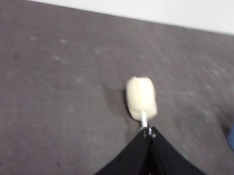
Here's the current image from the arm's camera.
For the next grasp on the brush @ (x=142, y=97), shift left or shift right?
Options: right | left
left
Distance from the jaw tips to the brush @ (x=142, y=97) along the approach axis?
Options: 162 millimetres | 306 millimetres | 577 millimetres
306 millimetres
